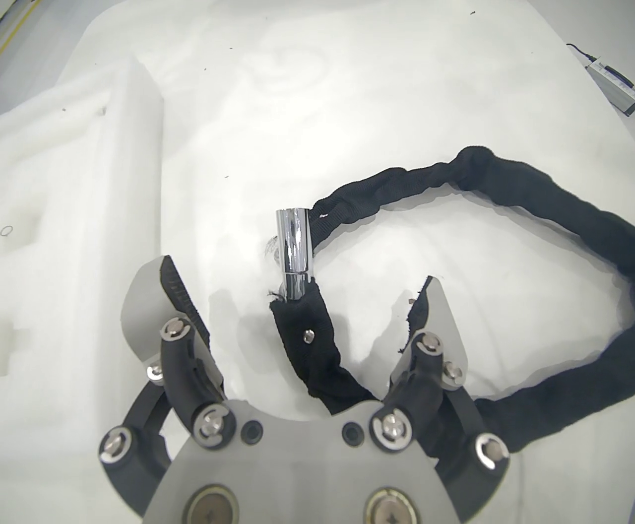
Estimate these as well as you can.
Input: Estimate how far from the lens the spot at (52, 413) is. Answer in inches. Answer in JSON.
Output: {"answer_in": 4.5}
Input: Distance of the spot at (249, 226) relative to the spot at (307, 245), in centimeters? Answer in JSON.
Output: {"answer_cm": 6.6}
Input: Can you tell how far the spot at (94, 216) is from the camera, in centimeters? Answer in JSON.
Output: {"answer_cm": 14.8}
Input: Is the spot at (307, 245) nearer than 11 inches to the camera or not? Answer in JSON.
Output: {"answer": true}
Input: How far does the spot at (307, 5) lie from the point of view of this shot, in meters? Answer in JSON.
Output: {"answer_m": 0.257}
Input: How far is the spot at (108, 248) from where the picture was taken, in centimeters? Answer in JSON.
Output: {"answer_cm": 14.1}
